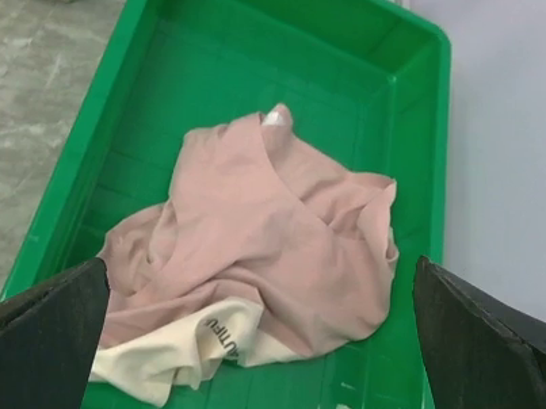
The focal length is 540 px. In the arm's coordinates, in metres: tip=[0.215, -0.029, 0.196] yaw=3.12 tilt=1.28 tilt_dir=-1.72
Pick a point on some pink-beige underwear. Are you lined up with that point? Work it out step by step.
Pink-beige underwear: at (273, 240)
Going straight down, the gripper lands at: (160, 338)
Error right in the image: about 0.074 m
Error up in the image: about 0.071 m
Image right, in the arm's axes = (cos(yaw), sin(yaw)) = (cos(3.12), sin(3.12)) = (-1.000, 0.022)
Image up, in the arm's axes = (-sin(yaw), cos(yaw)) = (-0.022, -1.000)
Move = error right * image right + error up * image up = 0.074 * (-1.000, 0.022) + 0.071 * (-0.022, -1.000) = (-0.076, -0.069) m
Goal = tip + move = (0.215, -0.029) + (-0.076, -0.069) = (0.139, -0.098) m
Distance to move = sqrt((-0.076)^2 + (-0.069)^2) = 0.103 m
Lined up (within 0.02 m)? 0.103 >= 0.02, so no
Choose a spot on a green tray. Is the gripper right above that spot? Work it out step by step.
Green tray: at (240, 6)
Going straight down, the gripper lands at: (160, 338)
Error right in the image: about 0.054 m
Error up in the image: about 0.280 m
Image right, in the arm's axes = (cos(yaw), sin(yaw)) = (cos(3.12), sin(3.12)) = (-1.000, 0.022)
Image up, in the arm's axes = (-sin(yaw), cos(yaw)) = (-0.022, -1.000)
Move = error right * image right + error up * image up = 0.054 * (-1.000, 0.022) + 0.280 * (-0.022, -1.000) = (-0.060, -0.279) m
Goal = tip + move = (0.215, -0.029) + (-0.060, -0.279) = (0.155, -0.308) m
Distance to move = sqrt((-0.060)^2 + (-0.279)^2) = 0.285 m
Lined up (within 0.02 m)? 0.285 >= 0.02, so no
